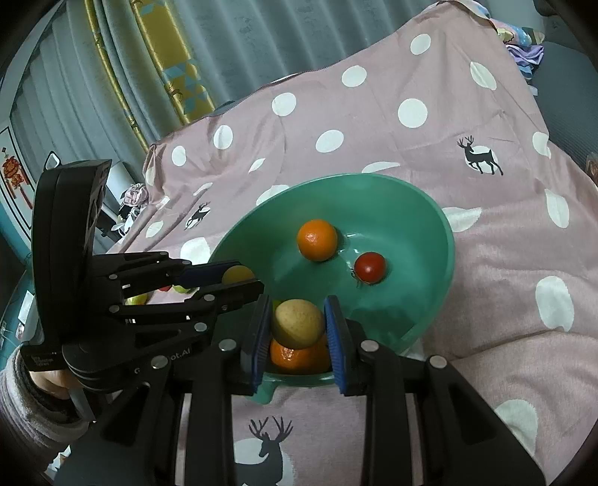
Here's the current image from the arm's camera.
**Would someone be mistaken to describe the pale yellow round fruit @ (298, 323) as bigger than the smaller orange @ (316, 237)?**
Yes

**Suppose a lens blur is added that grows stronger with distance from the camera. Which of the pale yellow round fruit @ (298, 323) or the red tomato @ (370, 265) would be less blurred?**
The pale yellow round fruit

**Scanning the photo from top to bottom, which of the pale yellow round fruit @ (298, 323) or the smaller orange @ (316, 237) would you reach first?**
The smaller orange

